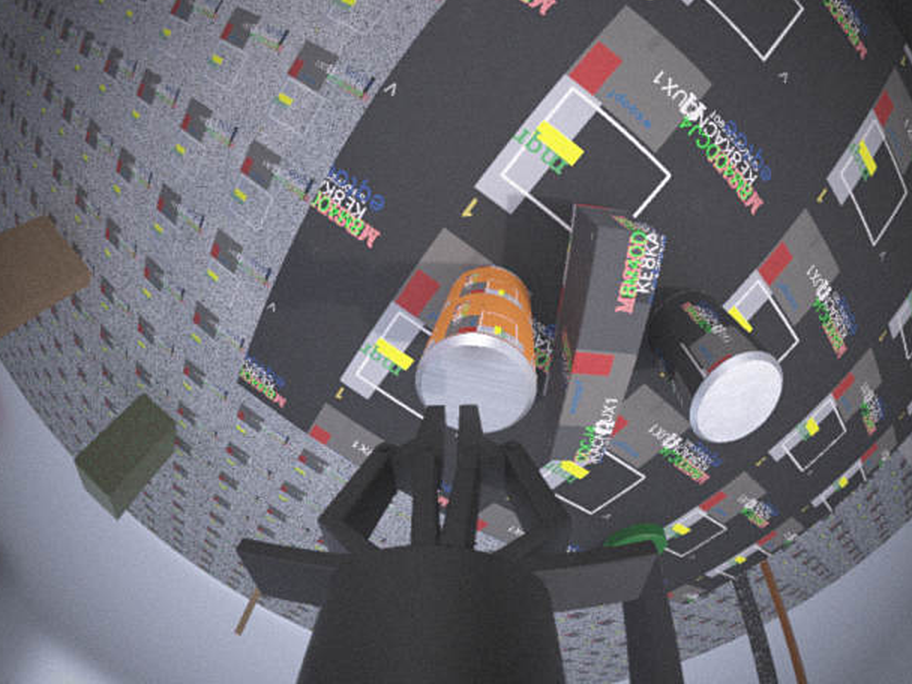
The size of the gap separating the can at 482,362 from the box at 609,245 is 2.4 centimeters.
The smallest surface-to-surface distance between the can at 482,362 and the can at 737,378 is 10.3 centimeters.
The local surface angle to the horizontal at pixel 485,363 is 0°.
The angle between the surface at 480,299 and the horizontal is 90°.
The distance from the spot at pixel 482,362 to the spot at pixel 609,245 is 9.2 centimeters.
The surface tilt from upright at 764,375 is 90°.
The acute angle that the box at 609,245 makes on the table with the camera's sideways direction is 88°.
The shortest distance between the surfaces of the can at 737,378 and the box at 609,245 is 4.0 centimeters.
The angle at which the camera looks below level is 60°.
